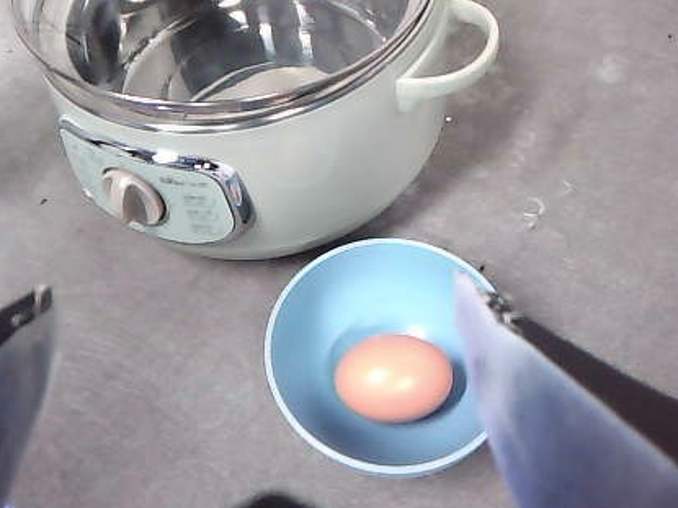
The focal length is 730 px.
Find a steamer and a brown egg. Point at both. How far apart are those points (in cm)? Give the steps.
Steamer: at (316, 169), depth ≈ 37.8 cm
Brown egg: at (392, 374), depth ≈ 36.4 cm
Offset in the image plane ≈ 10.8 cm
Depth offset = 37.8 - 36.4 = 1.4 cm
Distance = √(offset in the image plane² + depth offset²) = √(10.8² + 1.4²) = 10.9 cm
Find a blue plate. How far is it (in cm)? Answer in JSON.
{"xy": [291, 381], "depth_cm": 36.9}
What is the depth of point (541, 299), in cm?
41.4
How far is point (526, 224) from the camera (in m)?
0.45
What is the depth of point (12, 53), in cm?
63.0
